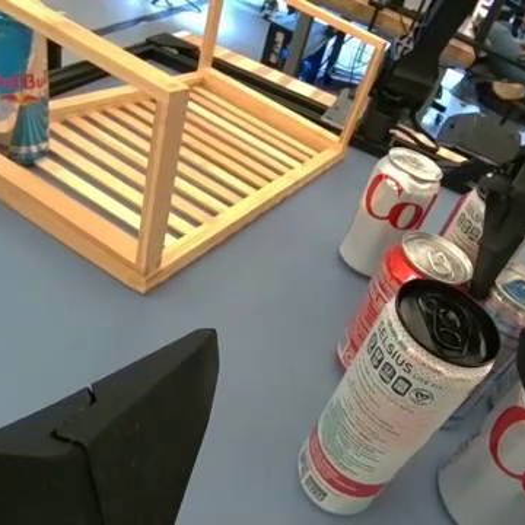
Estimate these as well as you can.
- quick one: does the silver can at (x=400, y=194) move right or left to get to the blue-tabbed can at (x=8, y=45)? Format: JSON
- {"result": "left"}
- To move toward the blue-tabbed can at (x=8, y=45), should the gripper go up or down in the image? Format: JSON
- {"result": "up"}
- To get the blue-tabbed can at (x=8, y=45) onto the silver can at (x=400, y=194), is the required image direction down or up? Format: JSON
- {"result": "down"}
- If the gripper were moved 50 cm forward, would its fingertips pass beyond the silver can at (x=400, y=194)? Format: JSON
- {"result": true}
